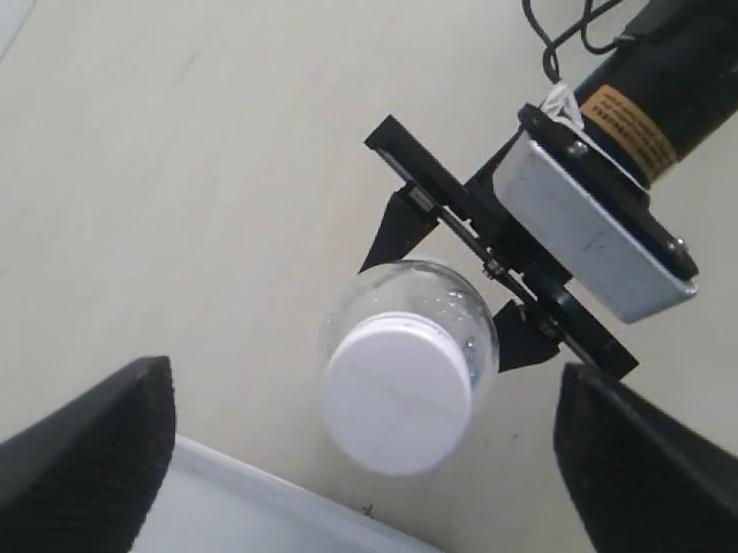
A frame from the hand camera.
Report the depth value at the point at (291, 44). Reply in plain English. 45.4 cm, roughly.
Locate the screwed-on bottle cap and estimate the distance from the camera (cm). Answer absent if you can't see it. (398, 395), 16.0 cm
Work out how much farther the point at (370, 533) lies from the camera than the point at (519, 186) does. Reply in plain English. Looks like 15.0 cm.
